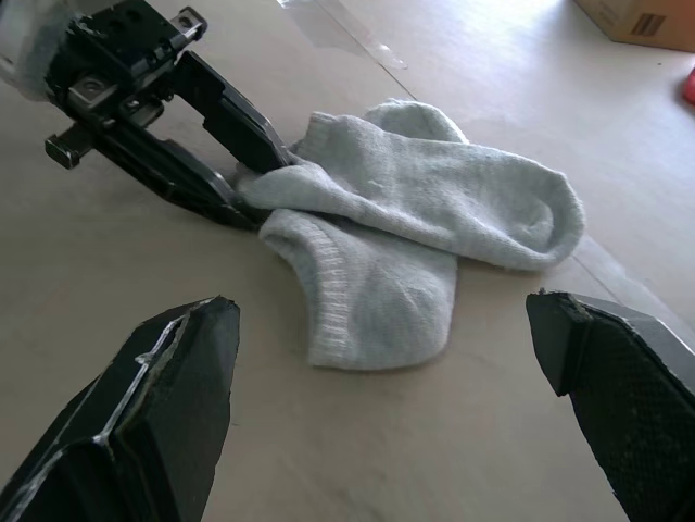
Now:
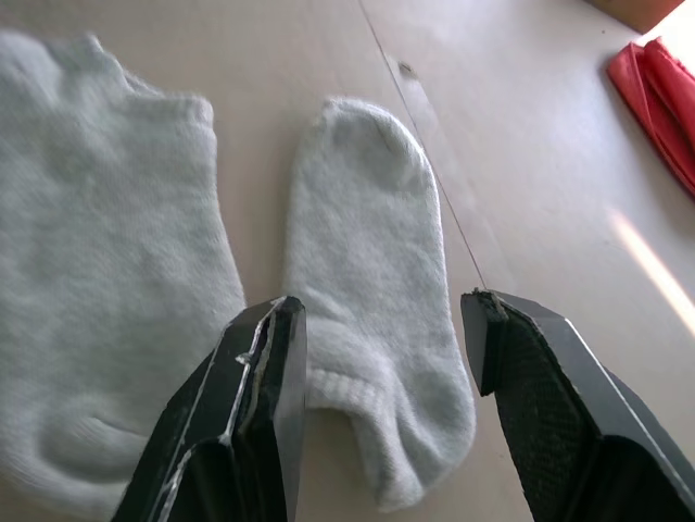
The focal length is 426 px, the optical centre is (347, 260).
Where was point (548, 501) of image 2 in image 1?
on the gripper
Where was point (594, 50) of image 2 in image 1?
[659, 82]
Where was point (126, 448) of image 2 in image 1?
out of view
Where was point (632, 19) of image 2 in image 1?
[682, 43]
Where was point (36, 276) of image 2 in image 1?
hidden
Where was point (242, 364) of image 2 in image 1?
on the gripper
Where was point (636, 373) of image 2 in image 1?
out of view
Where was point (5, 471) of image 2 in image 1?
out of view
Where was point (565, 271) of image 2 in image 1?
out of view
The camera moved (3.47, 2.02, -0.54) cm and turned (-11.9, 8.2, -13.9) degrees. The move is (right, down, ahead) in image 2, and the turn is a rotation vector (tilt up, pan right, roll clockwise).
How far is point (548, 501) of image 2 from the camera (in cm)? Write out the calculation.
Match in image 1: it moves with the camera, so can't triangulate
Depth by eye ≈ 6.7 cm
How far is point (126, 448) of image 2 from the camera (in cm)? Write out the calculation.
Match in image 1: out of view, so can't triangulate
Depth by eye ≈ 11.9 cm
